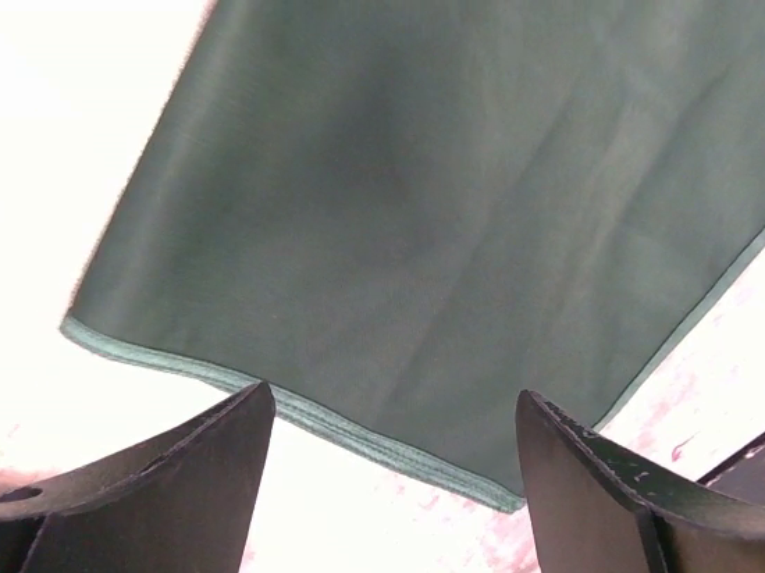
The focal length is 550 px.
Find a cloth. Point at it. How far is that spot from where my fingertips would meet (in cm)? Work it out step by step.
Where the fingertips would meet: at (392, 402), depth ≈ 14.9 cm
Cloth: at (408, 214), depth ≈ 21.2 cm
Forward = object depth − fingertip depth = 21.2 − 14.9 = 6.3 cm
Right of the fingertips ≈ 0.4 cm
Down from the fingertips ≈ -6.5 cm
Distance = √(forward² + right² + down²) = √(6.3² + 0.4² + (-6.5)²) = 9.1 cm
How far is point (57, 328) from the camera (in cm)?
20.3
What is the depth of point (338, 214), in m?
0.206
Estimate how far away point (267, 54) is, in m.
0.178
